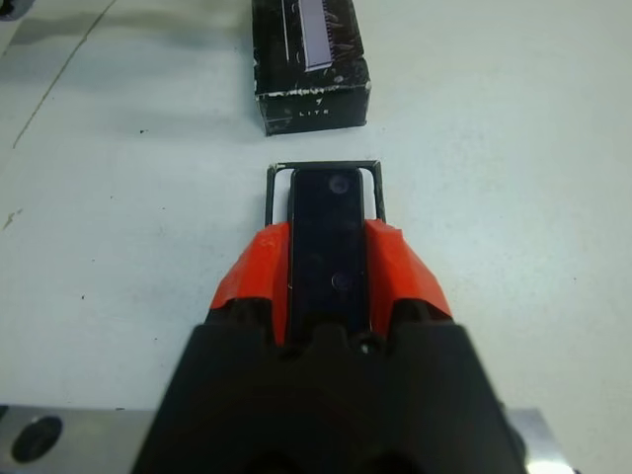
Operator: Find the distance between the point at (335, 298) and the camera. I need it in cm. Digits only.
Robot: 10.5
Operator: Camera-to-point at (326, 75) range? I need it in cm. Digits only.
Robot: 14.0
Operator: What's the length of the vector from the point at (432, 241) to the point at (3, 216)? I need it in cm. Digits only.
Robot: 21.4
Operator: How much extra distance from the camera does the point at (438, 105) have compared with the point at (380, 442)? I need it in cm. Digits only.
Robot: 12.4
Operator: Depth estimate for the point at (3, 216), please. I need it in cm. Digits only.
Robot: 14.4
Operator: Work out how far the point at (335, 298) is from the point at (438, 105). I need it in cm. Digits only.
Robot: 13.4
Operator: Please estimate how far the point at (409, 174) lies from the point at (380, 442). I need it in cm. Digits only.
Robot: 13.5
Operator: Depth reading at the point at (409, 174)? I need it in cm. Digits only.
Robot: 15.3
